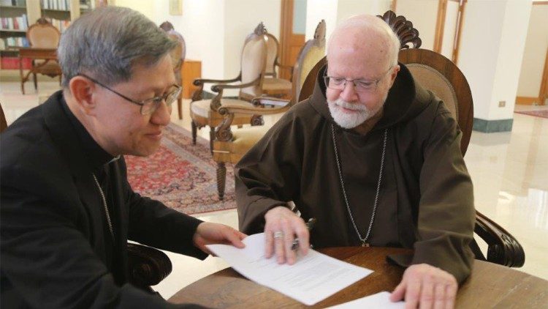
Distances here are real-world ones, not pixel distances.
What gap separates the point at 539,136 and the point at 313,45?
5029 millimetres

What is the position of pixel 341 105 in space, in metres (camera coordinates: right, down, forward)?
(0.23, -0.16, 1.56)

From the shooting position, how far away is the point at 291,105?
3.72 meters

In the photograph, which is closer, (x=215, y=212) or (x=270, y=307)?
(x=270, y=307)

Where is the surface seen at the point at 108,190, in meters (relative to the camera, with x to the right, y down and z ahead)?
(-0.44, 0.10, 1.23)

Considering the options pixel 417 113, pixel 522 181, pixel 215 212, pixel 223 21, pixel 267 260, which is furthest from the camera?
pixel 223 21

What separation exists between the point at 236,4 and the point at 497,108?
458cm

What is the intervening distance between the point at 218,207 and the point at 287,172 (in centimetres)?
189

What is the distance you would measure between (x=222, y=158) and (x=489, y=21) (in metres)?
5.16

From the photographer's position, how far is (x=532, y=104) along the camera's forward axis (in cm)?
1108

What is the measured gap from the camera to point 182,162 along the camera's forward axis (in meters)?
4.69

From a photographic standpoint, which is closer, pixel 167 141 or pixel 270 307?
pixel 270 307

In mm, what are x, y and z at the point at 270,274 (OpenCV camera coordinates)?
(-8, 289, 1117)

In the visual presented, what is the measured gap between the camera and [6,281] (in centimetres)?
91

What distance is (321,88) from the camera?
1706 millimetres

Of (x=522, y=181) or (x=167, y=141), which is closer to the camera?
(x=522, y=181)

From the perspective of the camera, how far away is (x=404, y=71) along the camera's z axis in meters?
1.66

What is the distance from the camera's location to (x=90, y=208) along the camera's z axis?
1.03 metres

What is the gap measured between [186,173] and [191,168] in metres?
0.15

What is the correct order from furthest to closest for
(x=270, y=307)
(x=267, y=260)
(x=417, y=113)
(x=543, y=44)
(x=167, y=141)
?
(x=543, y=44) → (x=167, y=141) → (x=417, y=113) → (x=267, y=260) → (x=270, y=307)

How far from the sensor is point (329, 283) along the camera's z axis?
1.09 meters

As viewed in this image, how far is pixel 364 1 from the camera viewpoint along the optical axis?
585 centimetres

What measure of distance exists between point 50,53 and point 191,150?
5.14 meters
